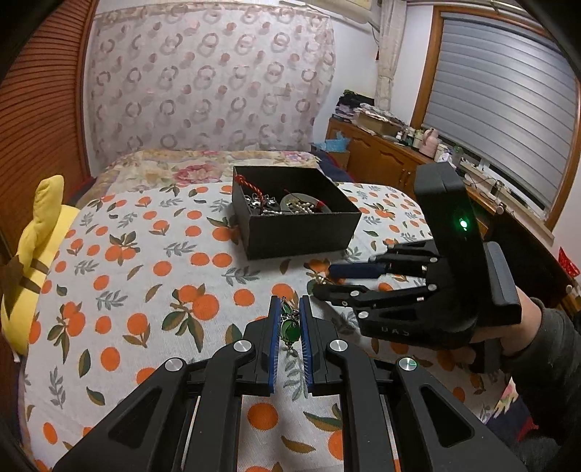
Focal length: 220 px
> Camera-to-black box located at [301, 232] range? (in inches) Roughly is fine.
9 inches
> Distance, the green-stone pendant located at [289, 329] to the patterned headboard cover located at [207, 84]? (in inches) Roughly is fine.
82 inches
> Based on this photo, what's the distance between the spot at [447, 321] and the black box located at [301, 232]? (in inches) Roughly is fine.
6 inches
> From the camera, how far is the wooden dresser located at [392, 153]? (in inches) Roughly is fine.
58 inches
> distance camera the green-stone pendant located at [289, 329]
(in inches) Roughly is fine.
5 inches
> How far does the patterned headboard cover located at [207, 84] lie from the point of view of this shot? (in inches) Roughly is fine.
57 inches
